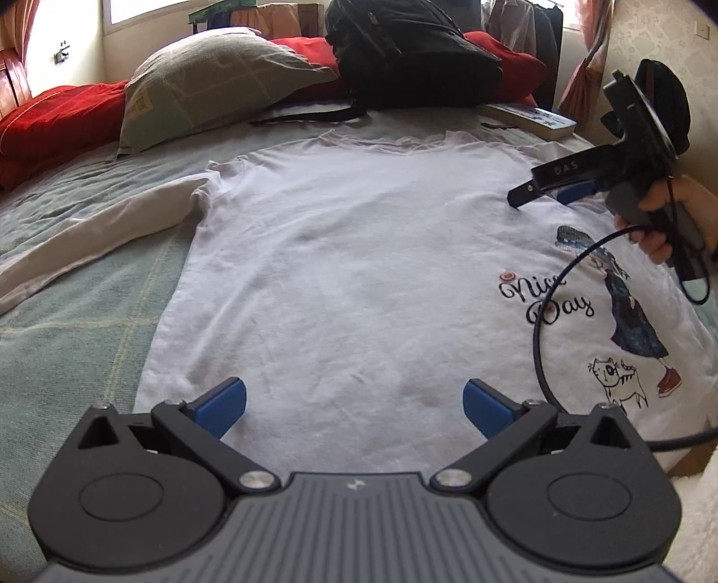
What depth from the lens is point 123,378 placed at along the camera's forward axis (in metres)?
0.156

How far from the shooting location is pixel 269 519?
4.9cm

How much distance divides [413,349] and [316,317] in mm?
58

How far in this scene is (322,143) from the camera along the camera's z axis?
41.7 centimetres

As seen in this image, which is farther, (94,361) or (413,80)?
(413,80)

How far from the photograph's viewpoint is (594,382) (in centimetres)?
16.3

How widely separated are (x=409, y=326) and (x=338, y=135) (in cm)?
37.5

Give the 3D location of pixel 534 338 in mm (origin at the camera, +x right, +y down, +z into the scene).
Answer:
(110, 22, 184)

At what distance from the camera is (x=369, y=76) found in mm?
532

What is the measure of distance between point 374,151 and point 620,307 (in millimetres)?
330

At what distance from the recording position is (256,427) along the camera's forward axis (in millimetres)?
144

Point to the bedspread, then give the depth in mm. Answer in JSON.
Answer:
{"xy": [81, 314], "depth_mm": 189}

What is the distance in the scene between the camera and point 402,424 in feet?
0.487

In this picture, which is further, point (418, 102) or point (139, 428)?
point (418, 102)

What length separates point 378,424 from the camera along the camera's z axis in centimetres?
14.8

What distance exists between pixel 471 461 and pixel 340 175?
1.053 ft

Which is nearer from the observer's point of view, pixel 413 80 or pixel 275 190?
pixel 275 190

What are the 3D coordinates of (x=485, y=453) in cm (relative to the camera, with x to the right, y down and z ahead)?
(3.0, 3.5, 6.8)
